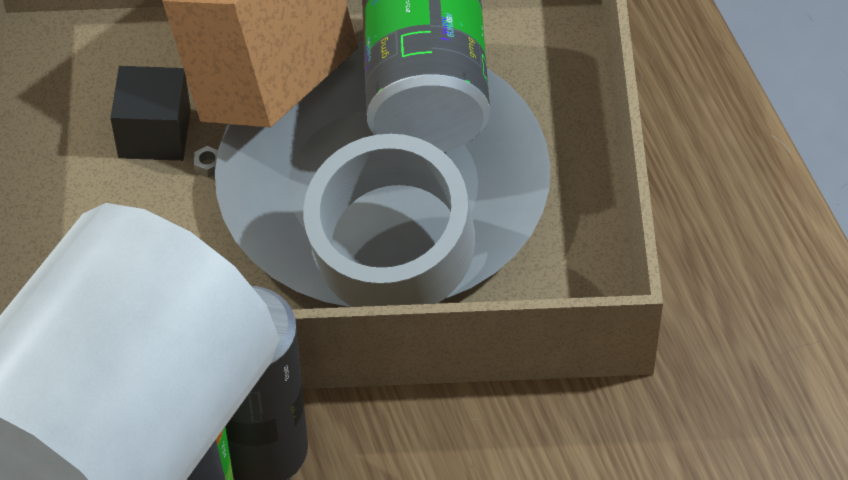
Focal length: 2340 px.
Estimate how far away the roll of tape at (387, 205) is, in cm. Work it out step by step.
Actual size ≈ 10.0 cm
Edge pixels: (385, 134), (392, 305)
Apparent size = √((392 − 385)² + (305 − 134)²) = 171 px
Depth = focal length × actual size ÷ apparent size = 2340 × 10.0 ÷ 171 = 136.8 cm
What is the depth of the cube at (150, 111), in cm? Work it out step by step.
Actual size ≈ 5.7 cm
Edge pixels: (148, 159), (152, 67)
Apparent size = √((152 − 148)² + (159 − 67)²) = 92 px
Depth = focal length × actual size ÷ apparent size = 2340 × 5.7 ÷ 92 = 145.0 cm
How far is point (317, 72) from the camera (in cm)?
143.2
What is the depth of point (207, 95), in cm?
141.1
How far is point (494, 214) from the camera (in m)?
1.414
